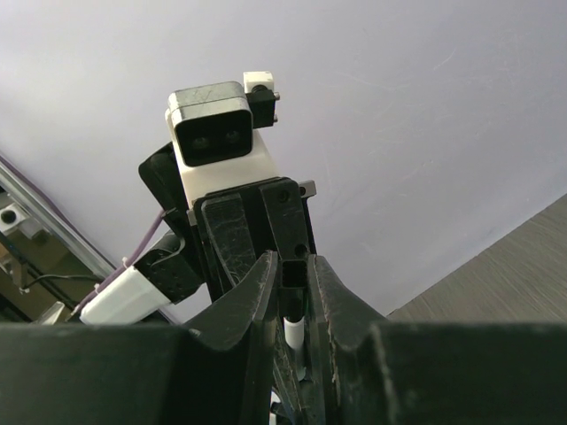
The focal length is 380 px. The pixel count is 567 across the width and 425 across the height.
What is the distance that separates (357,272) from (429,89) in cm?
35.4

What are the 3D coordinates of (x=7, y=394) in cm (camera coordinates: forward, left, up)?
(3.2, 2.2, -1.5)

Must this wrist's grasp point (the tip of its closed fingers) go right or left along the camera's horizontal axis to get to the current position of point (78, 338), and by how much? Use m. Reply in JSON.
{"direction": "left", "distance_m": 0.021}

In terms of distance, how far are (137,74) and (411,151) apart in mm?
485

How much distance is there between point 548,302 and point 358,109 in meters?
0.404

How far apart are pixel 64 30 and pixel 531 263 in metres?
0.820

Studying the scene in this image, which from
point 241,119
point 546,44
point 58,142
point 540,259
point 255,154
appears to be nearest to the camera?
point 241,119

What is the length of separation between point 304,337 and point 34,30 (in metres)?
0.711

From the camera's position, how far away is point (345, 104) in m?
0.650

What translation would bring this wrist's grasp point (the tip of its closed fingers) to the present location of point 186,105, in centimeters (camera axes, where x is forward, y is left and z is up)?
(5.4, 5.4, 7.6)

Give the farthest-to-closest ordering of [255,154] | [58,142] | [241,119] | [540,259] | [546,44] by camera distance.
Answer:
[58,142], [546,44], [540,259], [255,154], [241,119]

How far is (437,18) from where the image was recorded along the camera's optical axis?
1.979 feet

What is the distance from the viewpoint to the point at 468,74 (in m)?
0.626

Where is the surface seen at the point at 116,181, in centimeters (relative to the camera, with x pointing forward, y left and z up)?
(70.7, 30.2, 5.7)

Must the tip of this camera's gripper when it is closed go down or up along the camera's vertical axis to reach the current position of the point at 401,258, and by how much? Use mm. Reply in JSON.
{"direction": "down", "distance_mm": 69}

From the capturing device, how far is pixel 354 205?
0.701 metres

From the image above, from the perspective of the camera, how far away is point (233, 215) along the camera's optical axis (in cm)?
21.1

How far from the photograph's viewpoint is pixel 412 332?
0.033 m

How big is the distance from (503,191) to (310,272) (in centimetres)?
68.6

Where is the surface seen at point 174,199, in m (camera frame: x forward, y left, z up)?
(0.313, 0.088, 0.010)

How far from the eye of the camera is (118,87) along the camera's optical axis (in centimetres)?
65.8

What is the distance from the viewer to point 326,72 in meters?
0.636

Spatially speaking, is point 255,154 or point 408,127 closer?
point 255,154

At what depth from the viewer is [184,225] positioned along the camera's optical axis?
326mm

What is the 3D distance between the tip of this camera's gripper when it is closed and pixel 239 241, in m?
0.066

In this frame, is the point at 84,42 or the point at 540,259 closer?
the point at 540,259

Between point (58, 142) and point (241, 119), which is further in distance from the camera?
point (58, 142)
